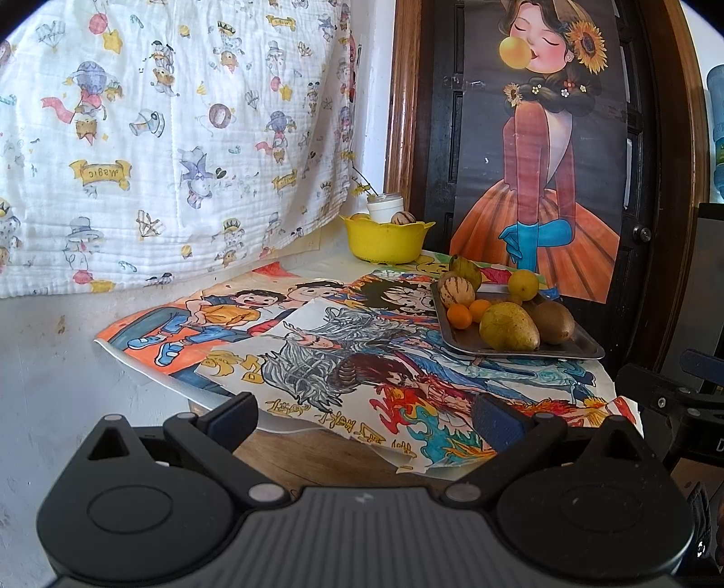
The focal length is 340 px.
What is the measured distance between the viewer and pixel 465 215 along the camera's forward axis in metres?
1.020

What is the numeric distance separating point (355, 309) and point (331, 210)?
1.130 ft

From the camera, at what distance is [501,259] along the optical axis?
3.371 feet

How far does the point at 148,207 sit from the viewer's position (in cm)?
28.9

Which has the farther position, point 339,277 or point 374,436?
point 339,277

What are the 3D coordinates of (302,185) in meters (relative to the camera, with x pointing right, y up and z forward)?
(-0.117, 0.245, 0.600)

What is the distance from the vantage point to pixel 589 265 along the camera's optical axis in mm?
931

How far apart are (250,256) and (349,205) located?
1.229 feet

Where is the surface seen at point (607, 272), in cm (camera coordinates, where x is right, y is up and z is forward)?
(82.4, 13.8, 91.5)

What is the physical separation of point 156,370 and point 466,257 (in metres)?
0.996

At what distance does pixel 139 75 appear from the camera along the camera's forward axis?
22.1 centimetres

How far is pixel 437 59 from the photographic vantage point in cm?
86.8

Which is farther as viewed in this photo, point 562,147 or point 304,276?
point 562,147

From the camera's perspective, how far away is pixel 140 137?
0.254m

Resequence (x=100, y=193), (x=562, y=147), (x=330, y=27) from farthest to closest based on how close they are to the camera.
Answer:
(x=562, y=147) → (x=330, y=27) → (x=100, y=193)

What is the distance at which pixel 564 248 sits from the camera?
0.945 metres

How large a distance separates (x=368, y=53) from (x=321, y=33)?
1.151ft
